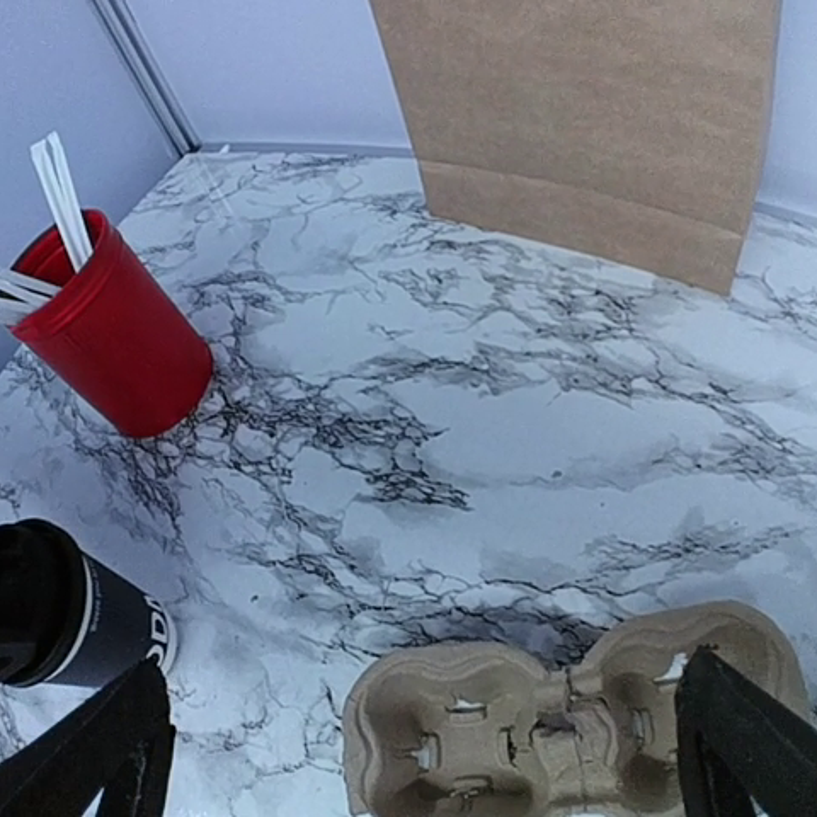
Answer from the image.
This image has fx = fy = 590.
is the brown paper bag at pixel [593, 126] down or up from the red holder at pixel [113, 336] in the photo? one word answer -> up
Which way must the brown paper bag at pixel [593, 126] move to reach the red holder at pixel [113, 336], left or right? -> left
